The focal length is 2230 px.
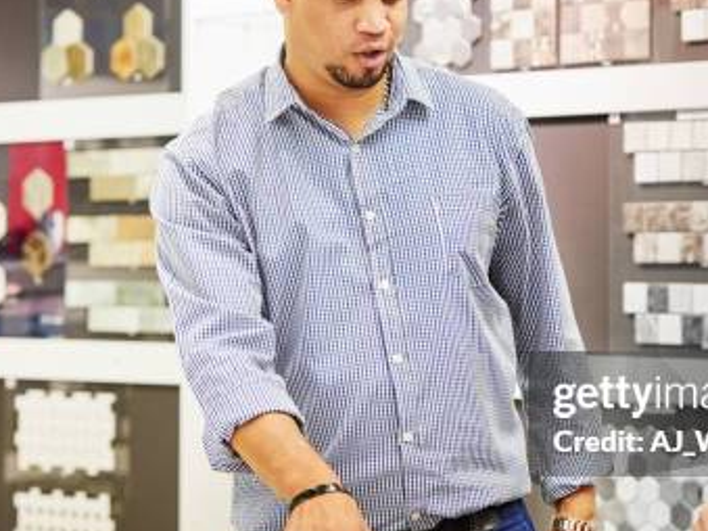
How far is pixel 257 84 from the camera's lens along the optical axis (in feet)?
11.2

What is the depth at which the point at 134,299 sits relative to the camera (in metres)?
6.84

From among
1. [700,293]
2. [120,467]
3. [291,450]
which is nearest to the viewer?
[291,450]

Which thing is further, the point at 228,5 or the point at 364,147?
the point at 228,5

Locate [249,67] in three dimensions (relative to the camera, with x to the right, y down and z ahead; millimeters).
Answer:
(-297, -561, 6359)

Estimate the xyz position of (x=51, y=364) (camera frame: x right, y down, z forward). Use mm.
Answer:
(-958, 314, 7104)

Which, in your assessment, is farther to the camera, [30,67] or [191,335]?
[30,67]

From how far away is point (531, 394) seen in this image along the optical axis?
3522 mm

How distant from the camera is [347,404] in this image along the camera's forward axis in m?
3.25

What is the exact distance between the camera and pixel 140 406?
6.81m

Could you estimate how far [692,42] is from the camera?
5.51 metres

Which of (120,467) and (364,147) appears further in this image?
(120,467)

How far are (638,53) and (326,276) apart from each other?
251cm

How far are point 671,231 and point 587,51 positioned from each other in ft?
1.71

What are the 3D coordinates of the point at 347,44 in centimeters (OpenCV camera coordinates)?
(-1, -33, 330)

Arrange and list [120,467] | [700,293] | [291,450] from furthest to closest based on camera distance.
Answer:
1. [120,467]
2. [700,293]
3. [291,450]

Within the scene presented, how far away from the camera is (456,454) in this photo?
10.7 ft

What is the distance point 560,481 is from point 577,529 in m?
0.09

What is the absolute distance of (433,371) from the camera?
3.29 m

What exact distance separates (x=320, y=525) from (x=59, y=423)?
14.2 feet

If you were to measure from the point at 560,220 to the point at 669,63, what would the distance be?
1.71 ft

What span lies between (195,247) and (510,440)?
570mm

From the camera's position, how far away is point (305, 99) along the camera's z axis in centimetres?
340
